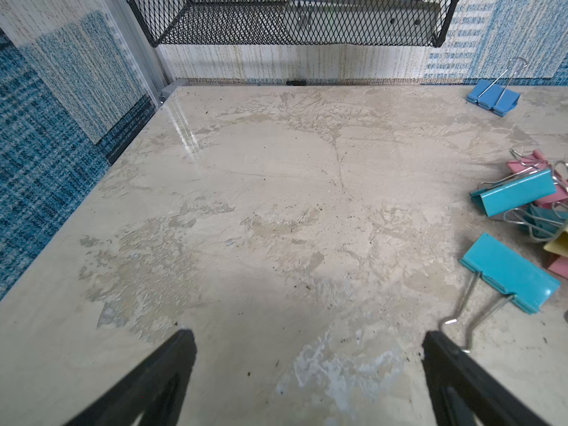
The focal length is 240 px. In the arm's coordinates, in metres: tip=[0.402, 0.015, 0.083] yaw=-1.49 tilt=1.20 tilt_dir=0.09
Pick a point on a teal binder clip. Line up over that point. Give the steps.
Teal binder clip: at (529, 185)
Where the gripper would land: (314, 373)
Gap right in the image ≈ 0.175 m
Gap up in the image ≈ 0.112 m
Image right, in the arm's axes = (cos(yaw), sin(yaw)) = (cos(-1.49), sin(-1.49)) = (0.081, -0.997)
Image up, in the arm's axes = (-sin(yaw), cos(yaw)) = (0.997, 0.081)
Move = gap right × image right + gap up × image up = 0.175 × (0.081, -0.997) + 0.112 × (0.997, 0.081) = (0.126, -0.165) m
New position = tip + move = (0.402, 0.015) + (0.126, -0.165) = (0.528, -0.150) m
Distance to move = √(0.126² + (-0.165)²) = 0.208 m
Lined up before the move (within 0.02 m)? 0.208 ≥ 0.02, so no
